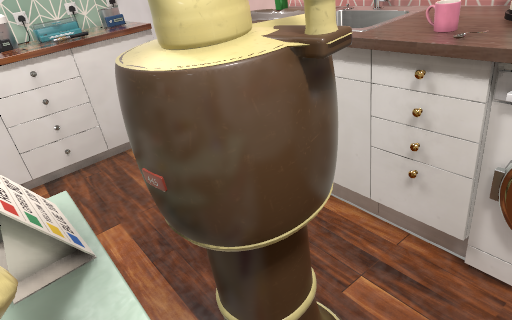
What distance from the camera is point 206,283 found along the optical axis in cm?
164.9

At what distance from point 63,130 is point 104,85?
0.43 m

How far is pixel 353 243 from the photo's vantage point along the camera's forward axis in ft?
5.69

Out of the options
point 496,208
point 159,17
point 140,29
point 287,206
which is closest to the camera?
point 159,17

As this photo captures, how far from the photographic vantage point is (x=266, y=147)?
54.3cm

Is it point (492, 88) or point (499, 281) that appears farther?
point (499, 281)

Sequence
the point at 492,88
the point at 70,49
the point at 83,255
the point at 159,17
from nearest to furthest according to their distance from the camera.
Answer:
the point at 159,17 < the point at 83,255 < the point at 492,88 < the point at 70,49

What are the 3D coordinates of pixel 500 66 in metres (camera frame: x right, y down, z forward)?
(0.744, -0.284, 1.124)

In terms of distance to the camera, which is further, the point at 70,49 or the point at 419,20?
the point at 70,49

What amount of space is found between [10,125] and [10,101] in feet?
0.52

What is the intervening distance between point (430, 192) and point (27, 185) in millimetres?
2631

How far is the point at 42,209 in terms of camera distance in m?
0.72

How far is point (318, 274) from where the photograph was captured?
1602 mm

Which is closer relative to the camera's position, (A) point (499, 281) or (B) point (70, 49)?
(A) point (499, 281)

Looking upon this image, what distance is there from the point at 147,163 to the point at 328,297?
1.14 metres

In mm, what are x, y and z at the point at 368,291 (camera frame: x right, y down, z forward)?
(453, 529, 1488)

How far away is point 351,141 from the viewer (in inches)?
67.35

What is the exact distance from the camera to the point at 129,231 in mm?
2069

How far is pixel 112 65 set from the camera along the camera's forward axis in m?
2.71

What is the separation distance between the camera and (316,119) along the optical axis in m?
0.59

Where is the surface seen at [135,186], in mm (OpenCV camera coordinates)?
(-815, 179, 2502)

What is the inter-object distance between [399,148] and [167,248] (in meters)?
1.22

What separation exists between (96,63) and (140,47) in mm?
2238
